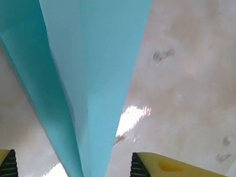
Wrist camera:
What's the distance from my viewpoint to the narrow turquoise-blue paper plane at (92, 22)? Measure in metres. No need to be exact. 0.15 metres
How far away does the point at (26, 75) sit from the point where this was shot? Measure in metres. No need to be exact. 0.13 metres
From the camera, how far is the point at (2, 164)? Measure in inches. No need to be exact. 3 inches
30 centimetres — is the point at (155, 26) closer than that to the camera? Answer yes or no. yes
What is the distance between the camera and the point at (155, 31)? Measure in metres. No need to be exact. 0.17 metres
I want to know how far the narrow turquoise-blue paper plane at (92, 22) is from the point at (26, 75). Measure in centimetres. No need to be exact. 4 centimetres
